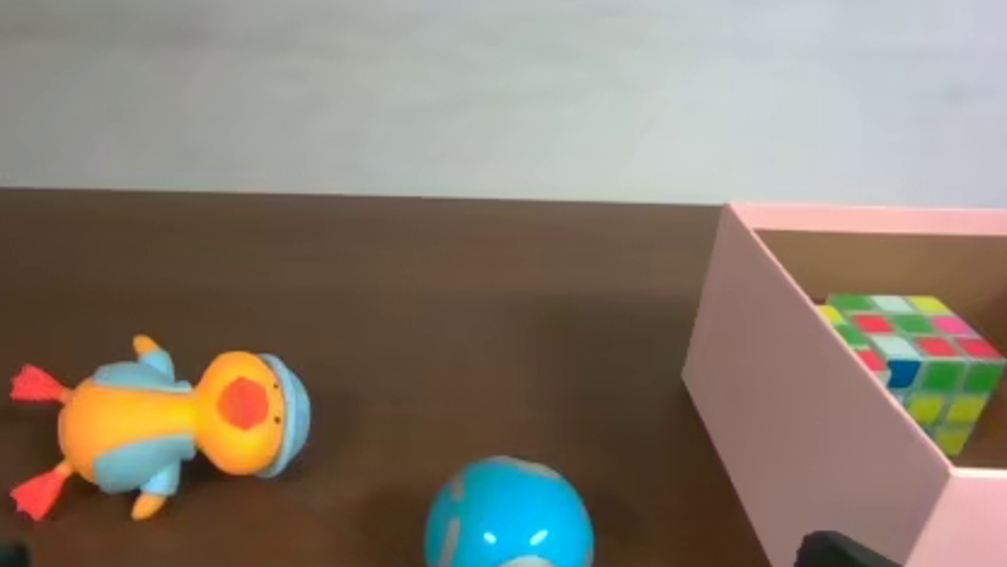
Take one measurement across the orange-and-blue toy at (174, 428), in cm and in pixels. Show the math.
Real size ~ 10.0 cm
Edges: (59, 428), (308, 428)
Size in pixels = 308 - 59 = 249 px
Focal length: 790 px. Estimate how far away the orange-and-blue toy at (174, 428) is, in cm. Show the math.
Distance from the camera = focal length * real size / size in pixels = 790 * 10.0 / 249 = 31.7 cm
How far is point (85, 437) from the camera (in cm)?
31.2
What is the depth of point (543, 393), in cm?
40.8
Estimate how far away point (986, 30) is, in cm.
56.3
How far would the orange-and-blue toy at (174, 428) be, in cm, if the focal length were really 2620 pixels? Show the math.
Distance from the camera = focal length * real size / size in pixels = 2620 * 10.0 / 249 = 105.2 cm
